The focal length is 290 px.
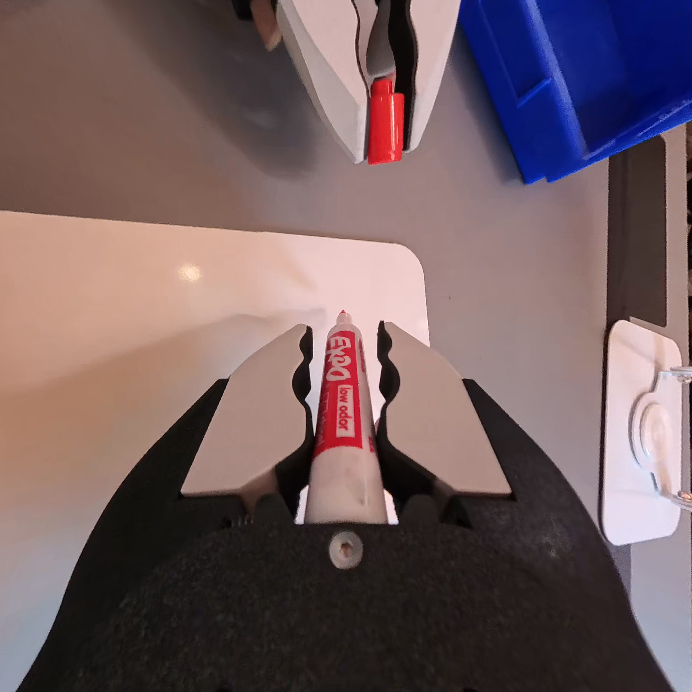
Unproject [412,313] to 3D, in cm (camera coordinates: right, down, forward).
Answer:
(4.6, -2.3, 20.0)

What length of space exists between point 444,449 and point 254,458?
1.81 inches

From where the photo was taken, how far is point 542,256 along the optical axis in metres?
0.265

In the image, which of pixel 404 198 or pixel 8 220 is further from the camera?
pixel 404 198

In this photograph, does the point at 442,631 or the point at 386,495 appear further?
the point at 386,495

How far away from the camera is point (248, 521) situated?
0.214 ft

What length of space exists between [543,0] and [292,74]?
30.2cm

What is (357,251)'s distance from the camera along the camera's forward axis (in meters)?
0.185

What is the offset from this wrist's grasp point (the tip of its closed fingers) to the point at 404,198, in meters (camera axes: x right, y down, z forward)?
(0.041, -0.096, 0.060)

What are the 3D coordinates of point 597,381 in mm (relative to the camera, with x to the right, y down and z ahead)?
(253, 35, 292)

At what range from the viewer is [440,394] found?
8.7 cm

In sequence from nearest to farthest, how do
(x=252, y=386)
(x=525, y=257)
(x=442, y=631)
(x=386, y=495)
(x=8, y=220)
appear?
1. (x=442, y=631)
2. (x=252, y=386)
3. (x=8, y=220)
4. (x=386, y=495)
5. (x=525, y=257)

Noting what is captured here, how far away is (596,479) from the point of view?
11.13 inches

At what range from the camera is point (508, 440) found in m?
0.073

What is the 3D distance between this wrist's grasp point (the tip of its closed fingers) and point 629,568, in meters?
0.408

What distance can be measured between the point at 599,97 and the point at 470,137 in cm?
21.8

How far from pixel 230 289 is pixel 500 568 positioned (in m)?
0.151

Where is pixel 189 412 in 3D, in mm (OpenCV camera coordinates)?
(-44, 19, 82)

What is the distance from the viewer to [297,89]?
0.175 meters

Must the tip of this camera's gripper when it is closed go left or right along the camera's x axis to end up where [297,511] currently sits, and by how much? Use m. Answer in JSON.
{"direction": "left", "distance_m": 0.026}

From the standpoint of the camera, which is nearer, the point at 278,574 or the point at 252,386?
the point at 278,574

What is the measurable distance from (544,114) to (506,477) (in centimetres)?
26.9

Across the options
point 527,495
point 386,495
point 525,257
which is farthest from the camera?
point 525,257

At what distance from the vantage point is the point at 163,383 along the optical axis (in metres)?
0.138

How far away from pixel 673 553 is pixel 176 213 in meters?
0.592

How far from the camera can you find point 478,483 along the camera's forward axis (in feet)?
0.210

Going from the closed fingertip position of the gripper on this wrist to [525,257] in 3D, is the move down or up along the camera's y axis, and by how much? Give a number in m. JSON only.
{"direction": "up", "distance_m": 0.069}
